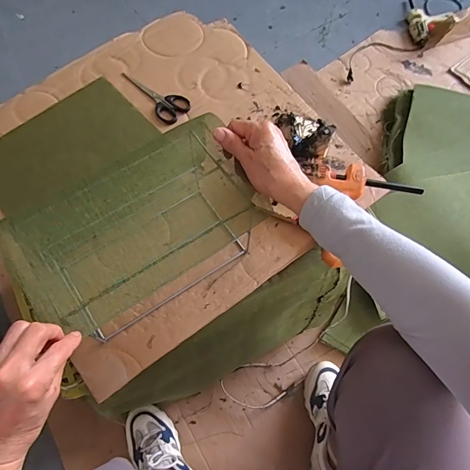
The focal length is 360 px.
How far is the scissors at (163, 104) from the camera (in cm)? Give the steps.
Edge pixels: (122, 74), (190, 102)
Real size across the line of sight ≈ 13.4 cm
Size in pixels = √((190 - 122)² + (102 - 74)²) = 74 px
Distance = focal length · real size / size in pixels = 360 · 13.4 / 74 = 65.2 cm
